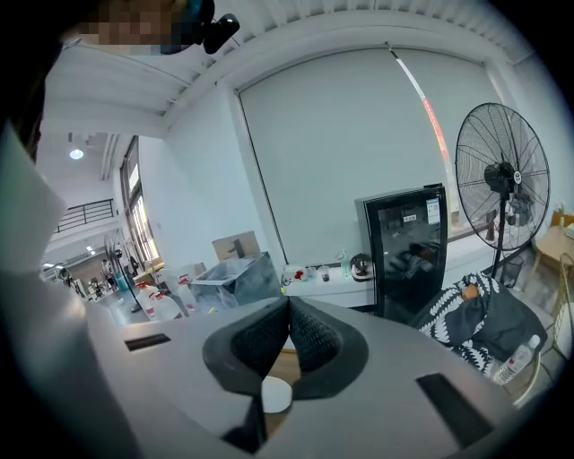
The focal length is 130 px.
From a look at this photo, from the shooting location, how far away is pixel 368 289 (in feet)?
3.323

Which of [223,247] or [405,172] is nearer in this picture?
[405,172]

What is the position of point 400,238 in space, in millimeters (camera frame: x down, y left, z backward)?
(36, -489, -498)

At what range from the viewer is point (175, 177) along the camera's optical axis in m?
1.396

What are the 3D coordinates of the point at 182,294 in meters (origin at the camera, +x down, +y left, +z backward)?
(0.708, 1.185, -1.193)

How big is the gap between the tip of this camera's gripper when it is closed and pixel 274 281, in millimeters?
1142

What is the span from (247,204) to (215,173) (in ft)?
1.629

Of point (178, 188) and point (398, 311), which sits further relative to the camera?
point (178, 188)

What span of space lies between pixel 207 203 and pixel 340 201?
4.362 ft

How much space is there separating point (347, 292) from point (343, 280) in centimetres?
11.8

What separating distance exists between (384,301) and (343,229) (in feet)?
2.308

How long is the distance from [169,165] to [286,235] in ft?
6.212

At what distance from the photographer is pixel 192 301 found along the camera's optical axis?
1.188 meters

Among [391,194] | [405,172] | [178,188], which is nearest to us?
[391,194]

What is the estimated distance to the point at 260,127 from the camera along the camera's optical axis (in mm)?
1163

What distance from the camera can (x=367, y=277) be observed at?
1.002m

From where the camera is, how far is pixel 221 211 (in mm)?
1266

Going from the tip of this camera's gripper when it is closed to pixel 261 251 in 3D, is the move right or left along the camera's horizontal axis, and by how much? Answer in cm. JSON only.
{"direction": "left", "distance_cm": 24.9}

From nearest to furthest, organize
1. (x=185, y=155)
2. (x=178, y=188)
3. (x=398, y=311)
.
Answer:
1. (x=398, y=311)
2. (x=185, y=155)
3. (x=178, y=188)

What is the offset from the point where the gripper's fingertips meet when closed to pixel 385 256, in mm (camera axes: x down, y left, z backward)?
(66, -445, -432)

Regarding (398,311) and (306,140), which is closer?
(398,311)

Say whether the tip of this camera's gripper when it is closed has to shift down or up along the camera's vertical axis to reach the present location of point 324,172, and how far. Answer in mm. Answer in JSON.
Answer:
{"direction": "up", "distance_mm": 562}

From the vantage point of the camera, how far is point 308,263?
1.370 m

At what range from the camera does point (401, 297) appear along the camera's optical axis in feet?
2.026

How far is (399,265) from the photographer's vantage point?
53.8cm

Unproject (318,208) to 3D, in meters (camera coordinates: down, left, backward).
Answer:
(-0.203, -0.268, -1.200)

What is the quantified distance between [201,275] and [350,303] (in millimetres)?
1321
